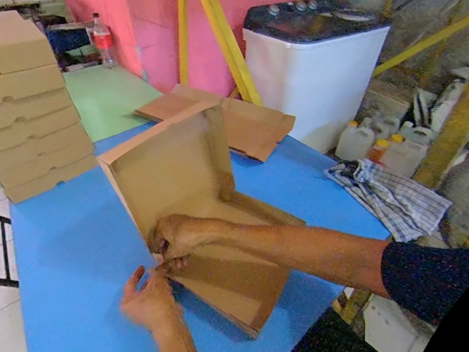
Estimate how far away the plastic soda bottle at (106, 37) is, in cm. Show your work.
Endpoints: (93, 12), (113, 67)
Physical span ≈ 32.2 cm
Span in the image = √((113 − 93)² + (67 − 12)²) = 59 px
Focal length ≈ 250 px
Depth = focal length × physical span / span in the image = 250 × 32.2 / 59 = 136.4 cm
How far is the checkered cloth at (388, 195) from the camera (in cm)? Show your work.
Endpoints: (330, 168), (437, 229)
Physical span ≈ 30.5 cm
Span in the image = √((437 − 330)² + (229 − 168)²) = 123 px
Depth = focal length × physical span / span in the image = 250 × 30.5 / 123 = 62.0 cm
